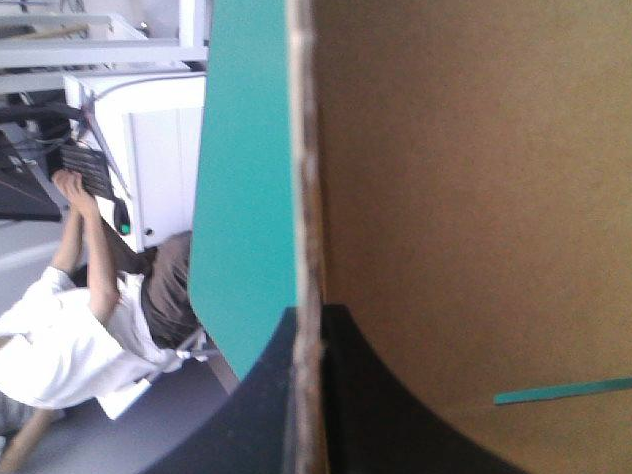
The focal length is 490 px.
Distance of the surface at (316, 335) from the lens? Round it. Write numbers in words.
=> Ten centimetres.
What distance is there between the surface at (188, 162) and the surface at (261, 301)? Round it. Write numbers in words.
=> Ninety-eight centimetres.
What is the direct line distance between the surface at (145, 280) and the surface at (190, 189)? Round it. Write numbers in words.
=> Thirty-two centimetres.
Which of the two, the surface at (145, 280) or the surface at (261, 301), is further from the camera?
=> The surface at (145, 280).
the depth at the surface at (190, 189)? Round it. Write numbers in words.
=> One hundred forty-one centimetres.
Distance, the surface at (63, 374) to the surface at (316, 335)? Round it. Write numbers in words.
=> One hundred fifty-two centimetres.
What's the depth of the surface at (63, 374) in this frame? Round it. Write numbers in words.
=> One hundred forty-one centimetres.
